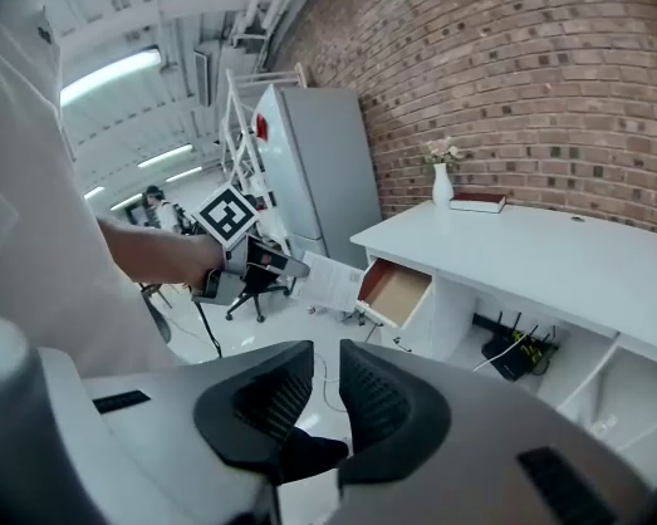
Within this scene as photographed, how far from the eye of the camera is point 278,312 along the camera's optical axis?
1867 millimetres

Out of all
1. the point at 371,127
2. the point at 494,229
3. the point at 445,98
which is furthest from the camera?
the point at 371,127

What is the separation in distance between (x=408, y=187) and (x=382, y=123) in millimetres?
472

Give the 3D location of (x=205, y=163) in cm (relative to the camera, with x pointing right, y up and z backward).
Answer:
(-331.3, 261.2, -414.0)

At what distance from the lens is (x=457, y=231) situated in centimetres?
63.7

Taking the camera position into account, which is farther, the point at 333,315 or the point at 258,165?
the point at 333,315

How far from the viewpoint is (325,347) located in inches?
53.28

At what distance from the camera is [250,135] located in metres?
1.258

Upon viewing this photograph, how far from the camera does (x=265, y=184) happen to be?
146.6cm

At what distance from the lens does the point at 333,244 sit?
4.094 ft

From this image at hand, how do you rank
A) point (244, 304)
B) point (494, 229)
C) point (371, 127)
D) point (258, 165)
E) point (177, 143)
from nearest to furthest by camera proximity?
point (494, 229) → point (371, 127) → point (258, 165) → point (244, 304) → point (177, 143)

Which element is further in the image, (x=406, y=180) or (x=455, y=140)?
(x=406, y=180)

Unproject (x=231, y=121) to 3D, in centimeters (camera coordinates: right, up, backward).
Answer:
(-107.8, 156.6, -164.3)

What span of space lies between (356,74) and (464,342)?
1.947m

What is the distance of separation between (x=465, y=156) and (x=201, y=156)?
5.682 meters

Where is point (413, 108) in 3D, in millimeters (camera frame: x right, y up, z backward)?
(501, 871, -842)

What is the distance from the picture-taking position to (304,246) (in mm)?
1408

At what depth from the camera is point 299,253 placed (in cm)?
156.3

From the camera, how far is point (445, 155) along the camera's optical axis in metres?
0.763

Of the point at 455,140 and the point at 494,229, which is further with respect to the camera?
the point at 455,140

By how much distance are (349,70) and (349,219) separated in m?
1.125

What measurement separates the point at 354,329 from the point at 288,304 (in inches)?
31.69

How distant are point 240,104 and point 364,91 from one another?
3.174 feet
